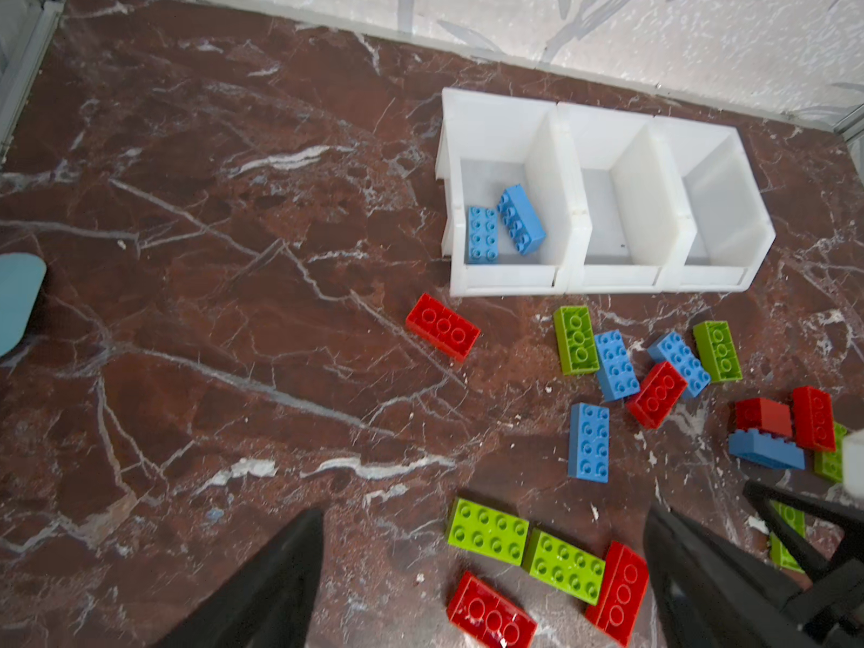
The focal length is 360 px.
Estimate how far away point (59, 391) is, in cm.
27.3
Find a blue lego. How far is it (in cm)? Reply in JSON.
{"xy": [591, 419], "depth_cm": 35.1}
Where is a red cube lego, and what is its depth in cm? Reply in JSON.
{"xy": [483, 613], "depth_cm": 27.7}
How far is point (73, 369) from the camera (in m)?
0.279
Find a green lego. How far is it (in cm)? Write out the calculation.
Location: (562, 565)
Opposite edges: (527, 548), (601, 584)
Span in the image = sqrt((601 - 527)^2 + (584 - 548)^2) = 82 px
Actual span: about 6.8 cm
Depth = focal length * actual span / span in the image = 360 * 6.8 / 82 = 29.9 cm
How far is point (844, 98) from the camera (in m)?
0.639
